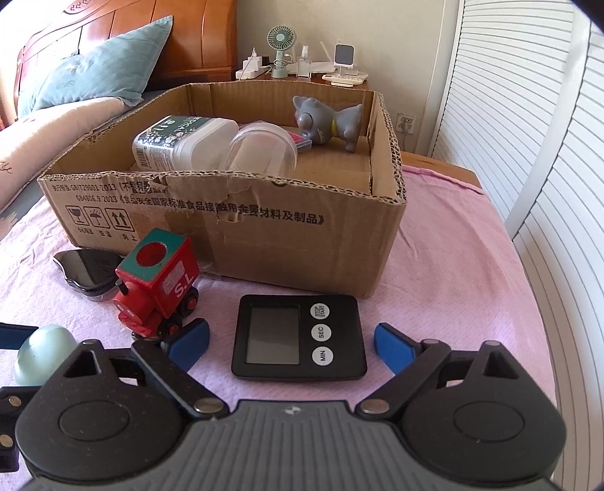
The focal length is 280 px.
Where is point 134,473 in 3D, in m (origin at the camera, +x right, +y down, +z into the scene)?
(-0.028, 0.037, 0.033)

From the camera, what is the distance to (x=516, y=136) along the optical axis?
441 millimetres

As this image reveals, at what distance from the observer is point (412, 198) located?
25.1 centimetres

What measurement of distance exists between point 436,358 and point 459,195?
240 millimetres

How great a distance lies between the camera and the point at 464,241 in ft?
0.69

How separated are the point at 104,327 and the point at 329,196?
6.37 inches

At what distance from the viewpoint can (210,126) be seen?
0.680 feet

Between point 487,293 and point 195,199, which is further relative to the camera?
point 487,293

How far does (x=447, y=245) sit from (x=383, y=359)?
0.415ft

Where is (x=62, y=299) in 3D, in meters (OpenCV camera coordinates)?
(-0.180, 0.031, 0.164)

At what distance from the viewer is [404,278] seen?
0.18 metres

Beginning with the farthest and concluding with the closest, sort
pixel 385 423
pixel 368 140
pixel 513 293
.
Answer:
1. pixel 368 140
2. pixel 513 293
3. pixel 385 423

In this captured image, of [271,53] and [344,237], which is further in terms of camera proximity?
[271,53]

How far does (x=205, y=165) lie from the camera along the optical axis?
0.20 metres

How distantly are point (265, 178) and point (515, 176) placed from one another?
0.63m

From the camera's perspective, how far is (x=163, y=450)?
40 millimetres

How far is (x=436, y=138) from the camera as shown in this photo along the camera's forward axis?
3.326ft

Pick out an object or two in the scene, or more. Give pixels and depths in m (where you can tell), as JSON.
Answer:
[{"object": "grey toy animal", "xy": [325, 121], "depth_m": 0.257}, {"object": "train", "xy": [159, 283], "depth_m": 0.124}, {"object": "green label", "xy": [169, 130], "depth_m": 0.211}, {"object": "box", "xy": [264, 227], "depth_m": 0.138}, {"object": "black digital timer", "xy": [300, 336], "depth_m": 0.147}, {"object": "clear plastic container", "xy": [264, 151]}]
